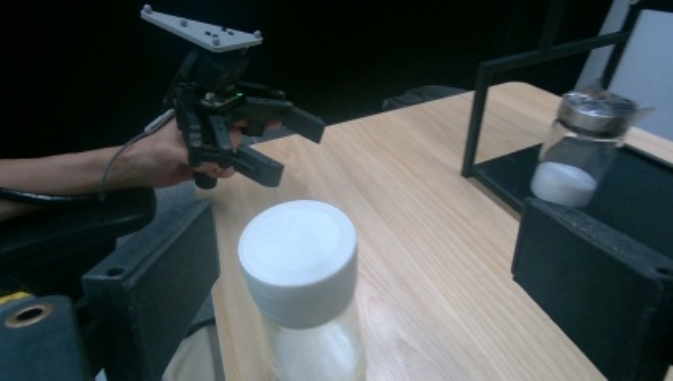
depth to the spot at column 383, row 267: 13.9 inches
farther-by the spot at column 615, row 215 vs the spot at column 54, row 245: 2.3 inches
straight-line distance the spot at column 535, row 354 to the spot at column 446, row 229: 5.9 inches
depth at the spot at column 535, row 354: 10.6 inches
line length the spot at column 383, row 267 to the spot at column 54, row 245: 12.1 inches
the spot at column 545, row 350 ↔ the spot at column 523, row 319 distance: 1.1 inches
measured depth of the spot at column 545, row 350: 10.7 inches
